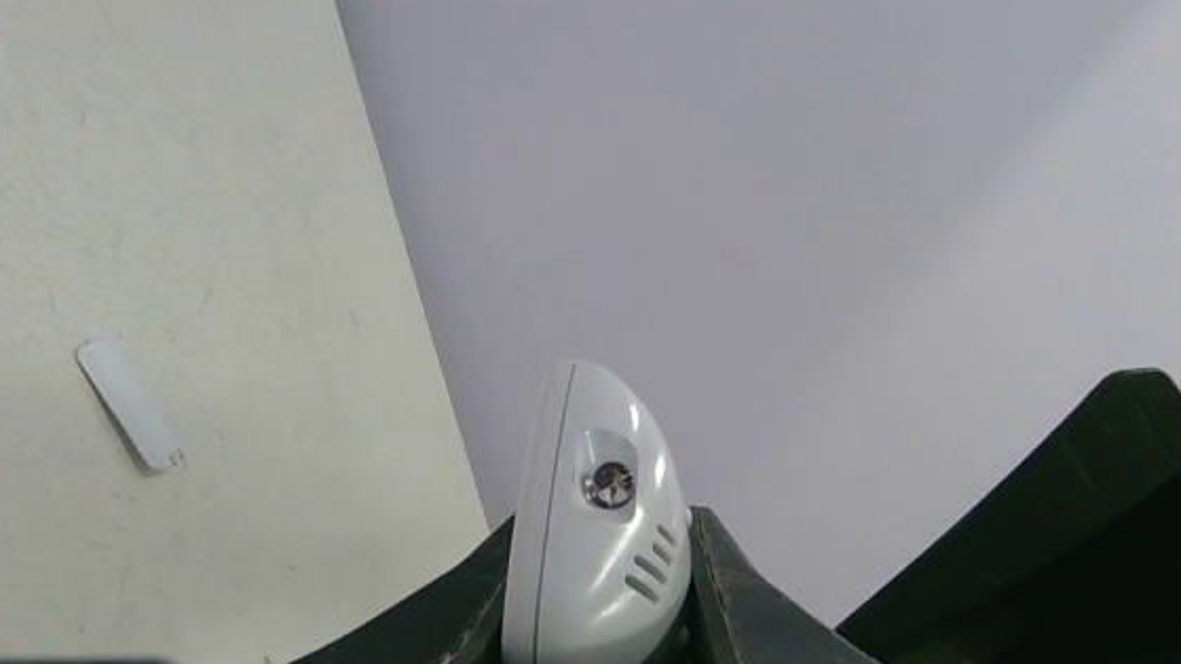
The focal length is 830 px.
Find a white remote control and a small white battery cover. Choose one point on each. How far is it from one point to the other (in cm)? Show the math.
White remote control: at (590, 605), depth ≈ 9.0 cm
Small white battery cover: at (129, 404), depth ≈ 35.5 cm
Offset in the image plane ≈ 21.9 cm
Depth offset = 35.5 − 9.0 = 26.5 cm
Straight-line distance = √(offset in the image plane² + depth offset²) = √(21.9² + 26.5²) = 34.4 cm
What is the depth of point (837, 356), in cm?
82.7
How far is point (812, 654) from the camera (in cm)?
8.2
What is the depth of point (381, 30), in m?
0.889
